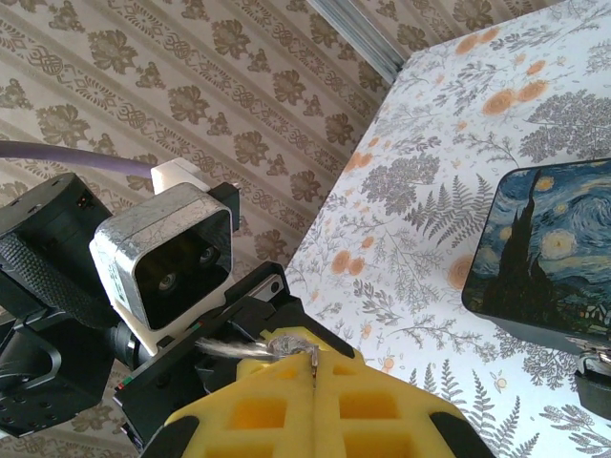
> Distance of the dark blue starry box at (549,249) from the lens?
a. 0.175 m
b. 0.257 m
b.
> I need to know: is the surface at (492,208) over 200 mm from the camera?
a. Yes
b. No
a.
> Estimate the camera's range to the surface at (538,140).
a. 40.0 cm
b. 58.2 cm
a.
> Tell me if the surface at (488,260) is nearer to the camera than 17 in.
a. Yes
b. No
a.
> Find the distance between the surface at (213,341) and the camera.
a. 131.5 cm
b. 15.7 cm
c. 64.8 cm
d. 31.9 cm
b.
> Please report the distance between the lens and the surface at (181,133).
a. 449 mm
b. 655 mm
b.
